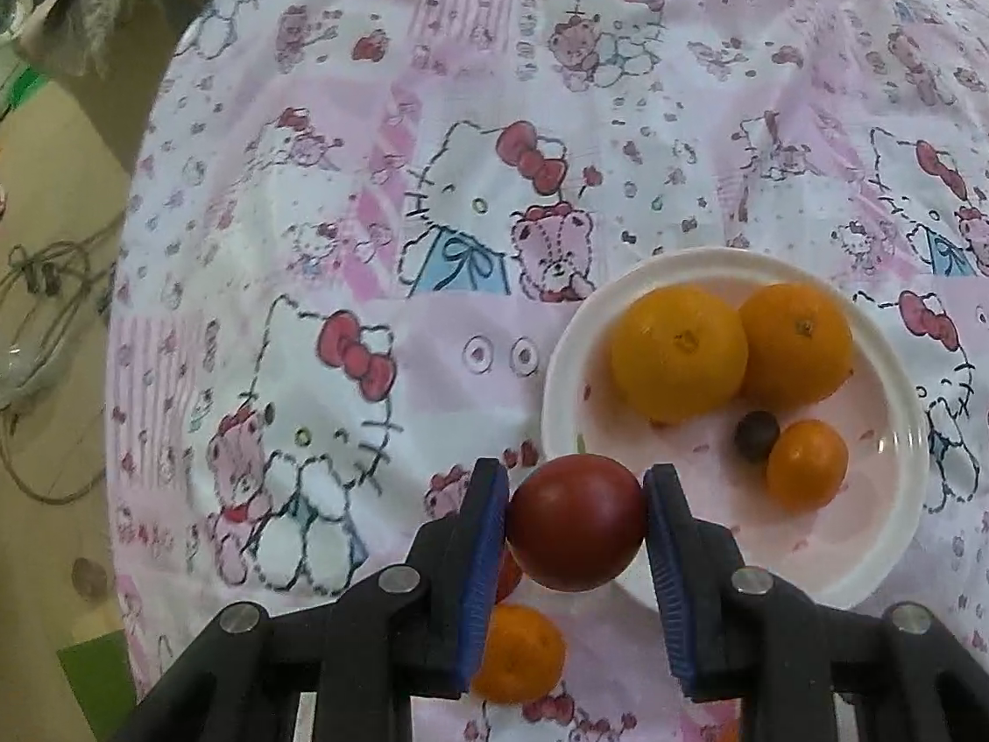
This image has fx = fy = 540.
Q: With image rows numbered from the top starting at zero, is the row number of the orange at x=679, y=351 smaller than that of the dark red tomato at x=576, y=521?
A: Yes.
Q: If an editor dragged the two together until they overlapped, respecting occlusion by depth, which of the orange at x=679, y=351 or the dark red tomato at x=576, y=521 would stay fully visible?
A: The dark red tomato.
Q: In a depth map coloured red for near and blue for far, would the dark red tomato at x=576, y=521 be redder than the orange at x=679, y=351?
A: Yes.
Q: Hooking the orange at x=679, y=351 and towing it leftward across the picture would take it which way, toward the centre or away from the centre?
A: Toward the centre.
